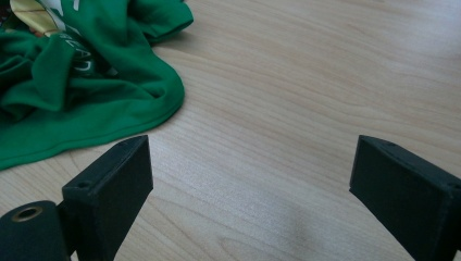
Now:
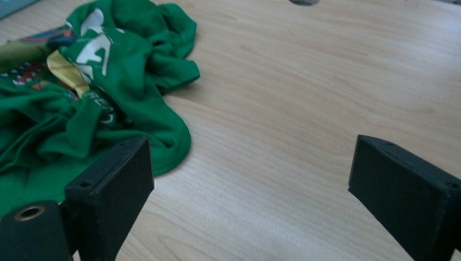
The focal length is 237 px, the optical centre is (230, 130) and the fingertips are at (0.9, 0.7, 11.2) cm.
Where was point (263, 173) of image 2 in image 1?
[269, 126]
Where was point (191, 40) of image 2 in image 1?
out of view
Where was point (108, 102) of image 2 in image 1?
[84, 47]
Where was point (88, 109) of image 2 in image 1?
[57, 49]
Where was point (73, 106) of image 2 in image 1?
[37, 44]
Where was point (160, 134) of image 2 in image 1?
[147, 84]
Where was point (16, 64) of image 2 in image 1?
out of view
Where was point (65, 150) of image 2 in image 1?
[34, 102]
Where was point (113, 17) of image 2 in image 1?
out of view
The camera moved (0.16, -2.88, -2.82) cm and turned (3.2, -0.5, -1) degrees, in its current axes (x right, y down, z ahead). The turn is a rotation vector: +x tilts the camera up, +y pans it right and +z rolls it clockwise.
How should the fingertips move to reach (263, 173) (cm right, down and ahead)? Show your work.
In image 1: (269, 126)
Lens distortion: small
With the camera's turn undone = (269, 126) rotated by (-3.2, 0.5, 1) degrees = (271, 140)
Shift in y = 140 - 173 = -33 px
Pixels from centre = 140 - 130 = 10 px
Depth = (focal length · move down - pixels from centre · move ahead) / shift = (237 · (-2.88) - 10 · (-2.82)) / (-33) = (-682.56 - (-28.2)) / (-33) = -654.36 / (-33) = 19.8 cm
Right of the camera = (x - centre x) · depth / focal length = (263 - 230) · 19.8 / 237 = 2.8 cm
Down from the camera = (y - centre y) · depth / focal length = (173 - 130) · 19.8 / 237 = 3.6 cm
From the fingertips = (right, down, depth) - fingertips = (2.8, 3.6, 19.8) - (0.9, 0.7, 11.2) = (1.9, 2.9, 8.6) cm
Would closing now pinch that exact spot? no
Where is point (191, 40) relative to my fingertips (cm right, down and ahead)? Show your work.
In image 1: out of view, so can't triangulate
Depth by eye ≈ 29.0 cm
Right of the camera = (x - centre x) · depth / focal length = (191 - 230) · 29.0 / 237 = -4.8 cm
Down from the camera = (y - centre y) · depth / focal length = (40 - 130) · 29.0 / 237 = -11.0 cm
From the fingertips = (right, down, depth) - fingertips = (-4.8, -11.0, 29.0) - (0.9, 0.7, 11.2) = (-5.7, -11.7, 17.8) cm
Would closing now pinch that exact spot? no
